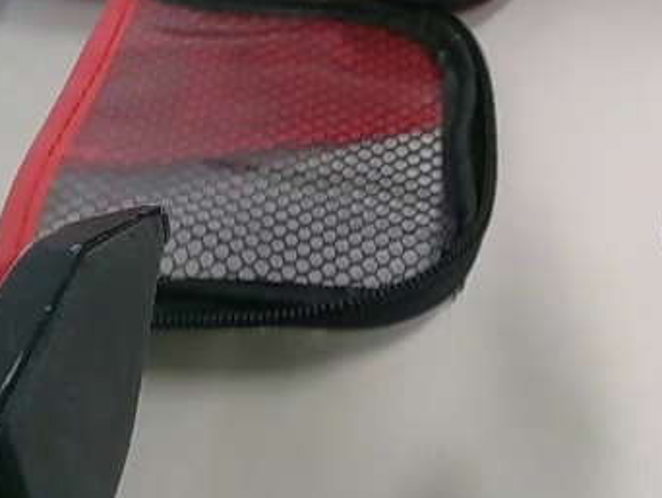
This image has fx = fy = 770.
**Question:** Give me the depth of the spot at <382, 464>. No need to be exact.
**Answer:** Maybe 15 cm.

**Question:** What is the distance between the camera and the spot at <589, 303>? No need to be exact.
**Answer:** 16 cm, roughly.

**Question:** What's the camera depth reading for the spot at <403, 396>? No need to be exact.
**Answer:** Around 16 cm.

